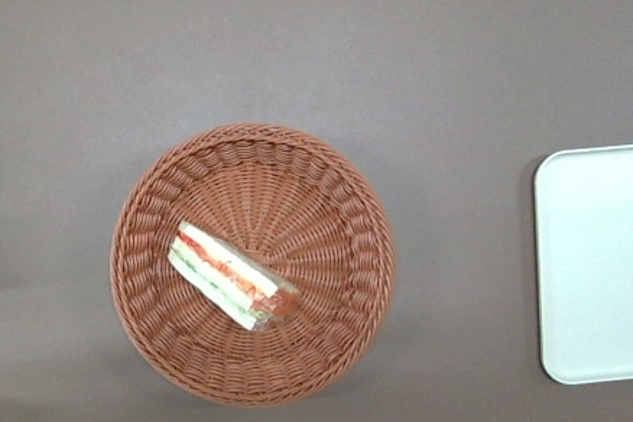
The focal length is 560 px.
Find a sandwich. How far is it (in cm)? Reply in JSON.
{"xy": [231, 278], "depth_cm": 52.7}
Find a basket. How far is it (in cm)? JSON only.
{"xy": [162, 190], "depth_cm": 58.9}
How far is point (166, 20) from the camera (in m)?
0.611
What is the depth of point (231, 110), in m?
0.619
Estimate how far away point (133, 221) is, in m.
0.581
